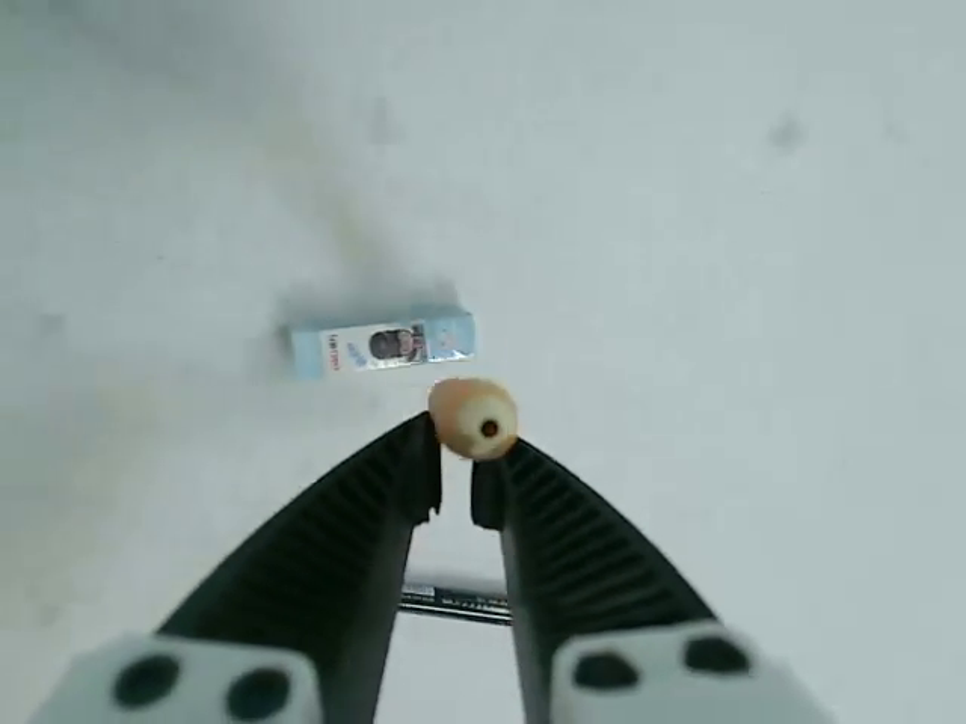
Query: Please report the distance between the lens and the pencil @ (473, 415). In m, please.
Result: 0.127 meters
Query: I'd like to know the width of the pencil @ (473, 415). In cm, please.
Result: 1.6 centimeters
